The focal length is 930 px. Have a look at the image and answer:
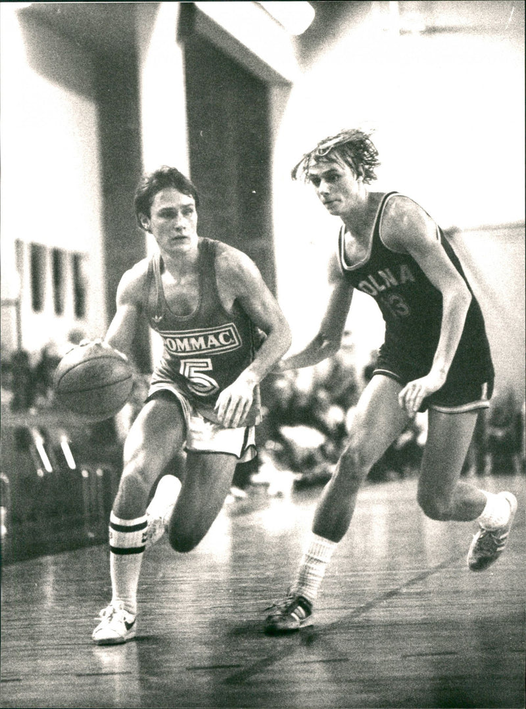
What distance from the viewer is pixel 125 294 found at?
3416 millimetres

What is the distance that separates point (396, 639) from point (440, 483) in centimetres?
55

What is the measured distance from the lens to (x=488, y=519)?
329 centimetres

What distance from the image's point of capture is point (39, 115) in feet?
11.6

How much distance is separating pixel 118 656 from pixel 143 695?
36 cm

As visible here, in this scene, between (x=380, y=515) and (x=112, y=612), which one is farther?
(x=380, y=515)

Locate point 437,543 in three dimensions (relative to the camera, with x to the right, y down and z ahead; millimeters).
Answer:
(688, 746, 3684)

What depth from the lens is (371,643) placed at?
118 inches

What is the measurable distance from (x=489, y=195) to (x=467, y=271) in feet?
1.08

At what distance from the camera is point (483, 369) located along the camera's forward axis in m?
3.30

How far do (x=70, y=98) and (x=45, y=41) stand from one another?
245 mm

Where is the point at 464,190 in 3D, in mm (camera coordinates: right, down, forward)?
(749, -609, 3475)

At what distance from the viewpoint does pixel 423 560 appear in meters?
3.62

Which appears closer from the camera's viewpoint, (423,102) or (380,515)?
(423,102)

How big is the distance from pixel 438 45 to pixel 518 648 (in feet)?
6.93

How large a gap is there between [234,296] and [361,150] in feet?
2.24

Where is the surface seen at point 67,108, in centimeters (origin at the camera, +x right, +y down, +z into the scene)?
(-73, -92, 350)

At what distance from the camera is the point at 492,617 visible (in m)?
3.13

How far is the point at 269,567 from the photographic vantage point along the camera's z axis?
3455 millimetres

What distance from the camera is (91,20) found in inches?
140
